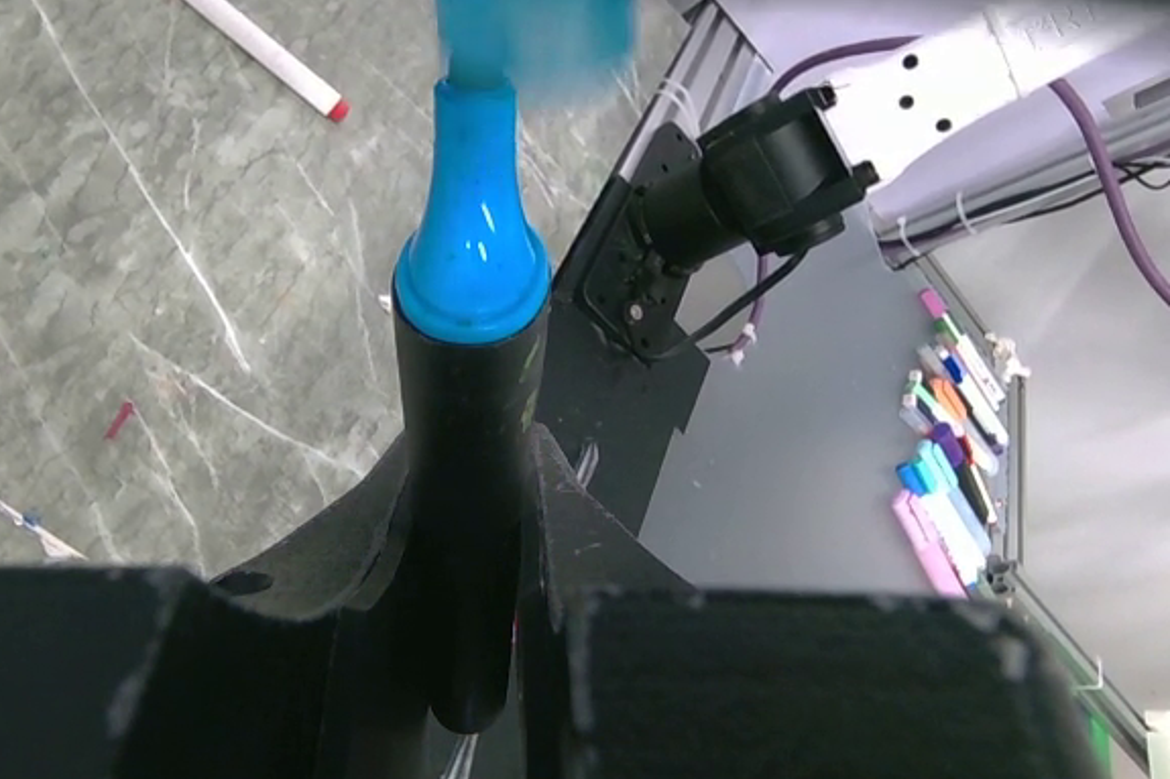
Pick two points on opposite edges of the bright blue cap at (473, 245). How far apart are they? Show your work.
Actual size ~ 2.4 cm
Edge pixels: (467, 342), (485, 91)
Apparent size = sqrt((485 - 467)**2 + (342 - 91)**2) = 252 px
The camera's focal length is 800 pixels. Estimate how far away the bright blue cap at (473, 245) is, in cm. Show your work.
Depth = focal length * actual size / apparent size = 800 * 2.4 / 252 = 7.6 cm
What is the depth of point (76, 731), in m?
0.031
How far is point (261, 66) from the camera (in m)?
0.393
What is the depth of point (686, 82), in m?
0.642
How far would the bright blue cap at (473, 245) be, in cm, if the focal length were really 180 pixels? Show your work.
Depth = focal length * actual size / apparent size = 180 * 2.4 / 252 = 1.7 cm
